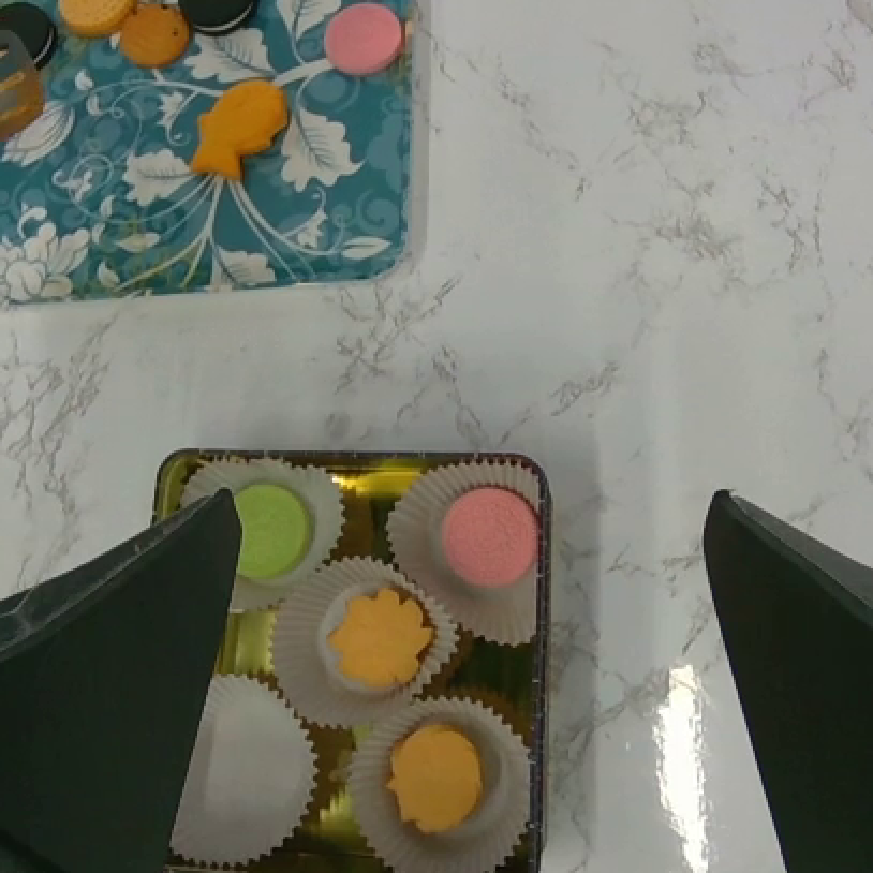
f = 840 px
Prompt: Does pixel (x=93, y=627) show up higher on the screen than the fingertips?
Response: No.

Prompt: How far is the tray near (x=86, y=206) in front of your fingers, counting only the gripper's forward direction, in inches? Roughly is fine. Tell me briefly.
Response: About 12 inches.

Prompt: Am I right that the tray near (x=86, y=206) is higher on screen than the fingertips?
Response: Yes.

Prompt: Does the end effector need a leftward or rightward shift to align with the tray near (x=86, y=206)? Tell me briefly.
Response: Left!

